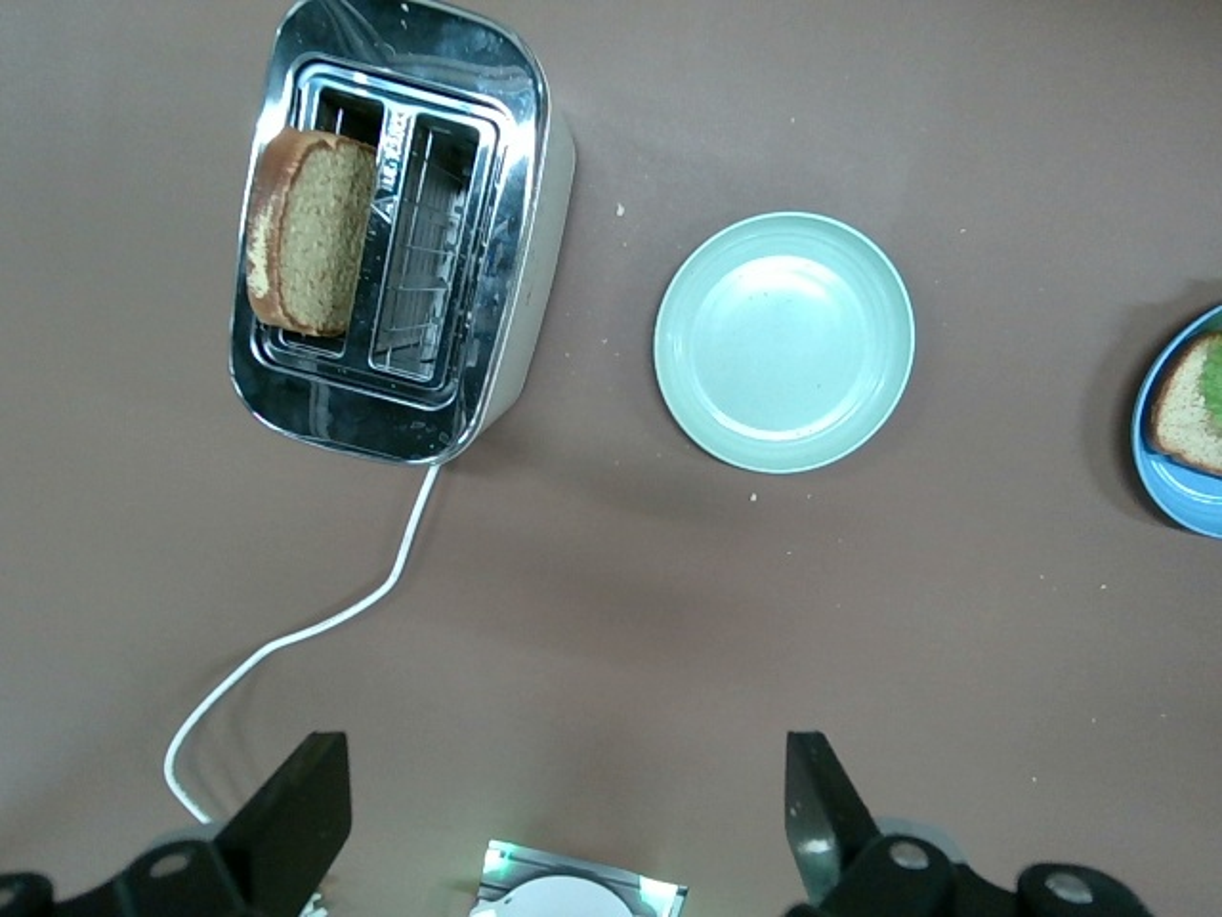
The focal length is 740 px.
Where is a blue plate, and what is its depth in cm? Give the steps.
Pixel: (783, 335)
Opposite edges: (784, 213), (784, 472)
Span in pixels = 472 - 213 = 259 px
Physical span ≈ 19.9 cm
Distance = focal length · physical span / span in pixels = 740 · 19.9 / 259 = 56.9 cm
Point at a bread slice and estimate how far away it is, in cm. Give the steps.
Pixel: (312, 190)
Opposite edges: (288, 327), (322, 133)
Span in pixels = √((322 - 288)² + (327 - 133)²) = 197 px
Physical span ≈ 9.8 cm
Distance = focal length · physical span / span in pixels = 740 · 9.8 / 197 = 36.8 cm
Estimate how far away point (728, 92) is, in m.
0.544
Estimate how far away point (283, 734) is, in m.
0.683
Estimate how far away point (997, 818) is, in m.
0.685
